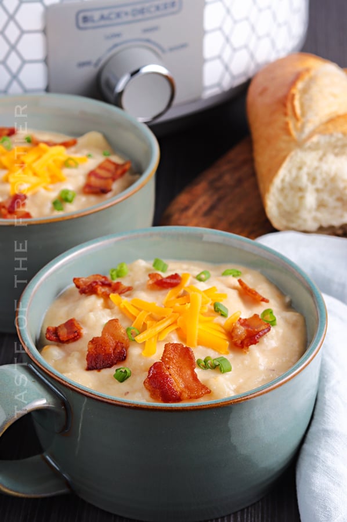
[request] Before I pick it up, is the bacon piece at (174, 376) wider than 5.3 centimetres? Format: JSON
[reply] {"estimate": false}
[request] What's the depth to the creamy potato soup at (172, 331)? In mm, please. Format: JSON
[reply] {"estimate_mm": 434}
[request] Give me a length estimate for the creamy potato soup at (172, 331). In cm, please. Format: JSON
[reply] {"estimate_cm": 10.6}
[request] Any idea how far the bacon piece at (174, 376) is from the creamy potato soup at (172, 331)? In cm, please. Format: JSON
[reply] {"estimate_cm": 2.9}
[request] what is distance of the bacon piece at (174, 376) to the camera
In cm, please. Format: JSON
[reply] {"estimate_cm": 40.9}
